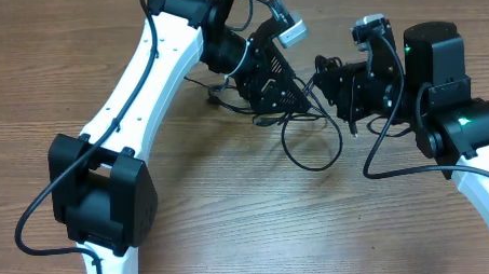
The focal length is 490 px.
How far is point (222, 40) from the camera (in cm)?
65.3
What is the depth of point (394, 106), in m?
0.61
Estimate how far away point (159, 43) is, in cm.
53.5
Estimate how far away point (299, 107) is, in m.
0.69
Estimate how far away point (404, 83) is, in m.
0.61
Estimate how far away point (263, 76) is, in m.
0.77
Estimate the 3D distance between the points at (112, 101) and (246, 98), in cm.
22.0
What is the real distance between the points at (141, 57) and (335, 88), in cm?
30.6
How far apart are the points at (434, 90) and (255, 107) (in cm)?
23.3
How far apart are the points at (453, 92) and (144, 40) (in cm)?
35.0
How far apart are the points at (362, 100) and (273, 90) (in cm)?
11.7
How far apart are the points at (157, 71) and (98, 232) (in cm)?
17.8
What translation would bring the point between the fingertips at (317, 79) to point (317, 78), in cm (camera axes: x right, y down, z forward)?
-0.1, -0.1, -0.7
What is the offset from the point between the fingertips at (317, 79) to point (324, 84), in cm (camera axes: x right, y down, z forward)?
0.8, 0.9, -1.4
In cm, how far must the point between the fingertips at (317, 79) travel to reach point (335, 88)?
3.2
